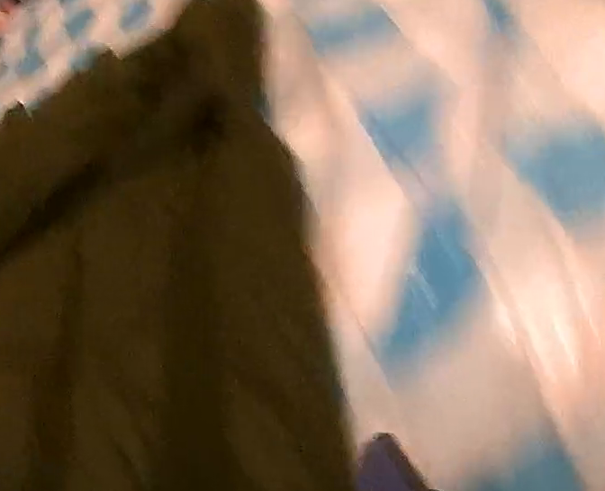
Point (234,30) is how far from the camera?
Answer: around 18.4 in
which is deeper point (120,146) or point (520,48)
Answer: point (120,146)
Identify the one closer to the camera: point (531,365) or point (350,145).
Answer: point (531,365)
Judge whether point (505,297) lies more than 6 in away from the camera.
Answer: yes
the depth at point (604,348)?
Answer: around 8.2 in
